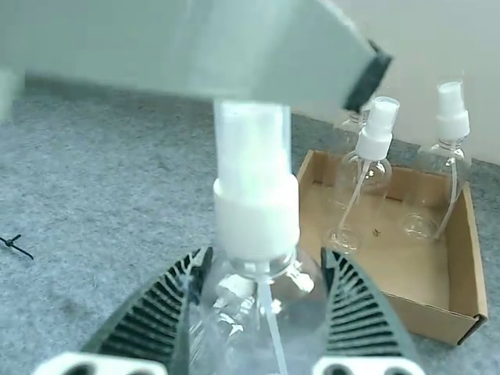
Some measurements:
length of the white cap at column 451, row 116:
0.042 m
